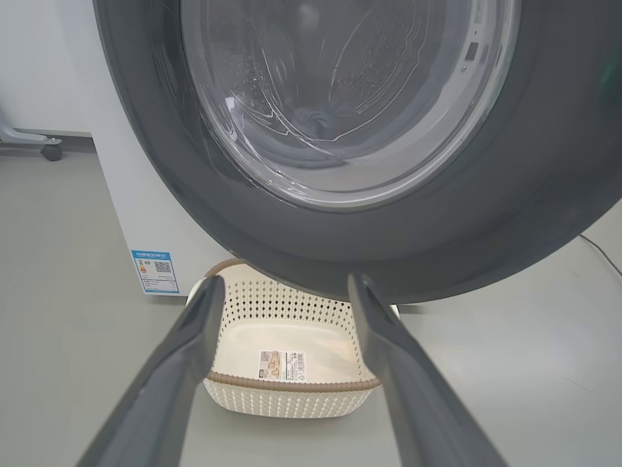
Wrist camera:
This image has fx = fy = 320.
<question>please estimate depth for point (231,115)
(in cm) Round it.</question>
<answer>around 40cm</answer>
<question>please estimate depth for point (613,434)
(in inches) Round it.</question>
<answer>around 20in</answer>
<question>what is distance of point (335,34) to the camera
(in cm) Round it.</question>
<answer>around 37cm</answer>
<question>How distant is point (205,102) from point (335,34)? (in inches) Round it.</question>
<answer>around 7in</answer>
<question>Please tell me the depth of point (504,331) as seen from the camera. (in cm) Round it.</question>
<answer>around 66cm</answer>
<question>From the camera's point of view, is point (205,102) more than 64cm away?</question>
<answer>no</answer>
